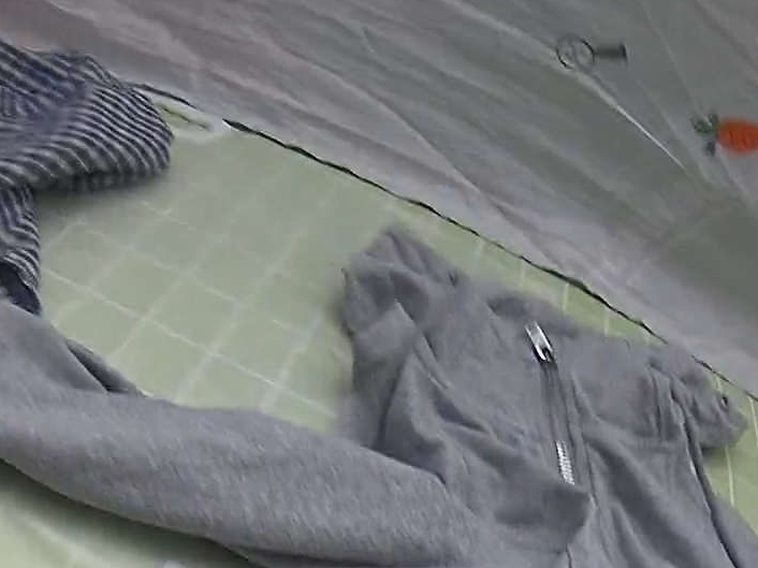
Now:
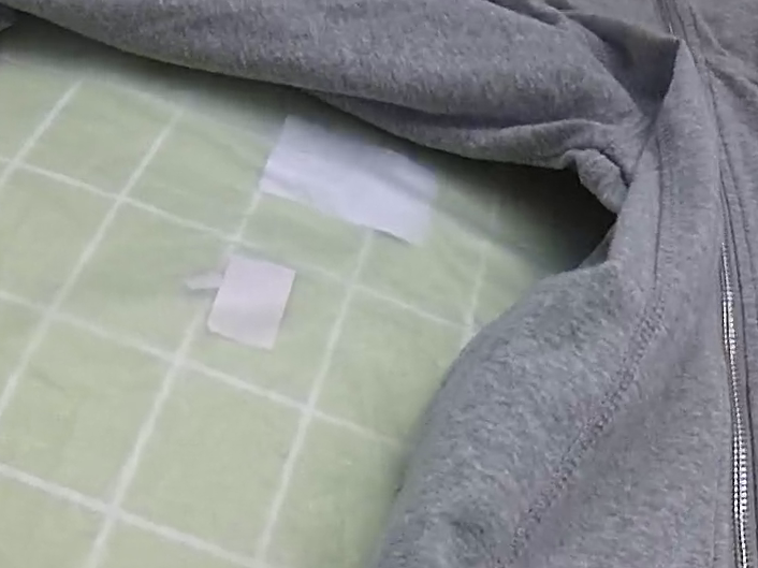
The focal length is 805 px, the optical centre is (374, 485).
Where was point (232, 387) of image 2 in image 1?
out of view
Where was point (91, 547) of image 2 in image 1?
out of view
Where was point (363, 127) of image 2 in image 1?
out of view
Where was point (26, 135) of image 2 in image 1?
out of view
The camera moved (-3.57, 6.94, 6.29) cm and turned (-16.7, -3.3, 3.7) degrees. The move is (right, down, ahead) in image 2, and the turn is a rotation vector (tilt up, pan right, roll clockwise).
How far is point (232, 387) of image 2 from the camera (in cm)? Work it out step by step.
Match in image 1: out of view, so can't triangulate
Depth ~ 21.0 cm
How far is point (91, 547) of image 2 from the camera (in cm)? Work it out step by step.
Match in image 1: out of view, so can't triangulate
Depth ~ 18.2 cm
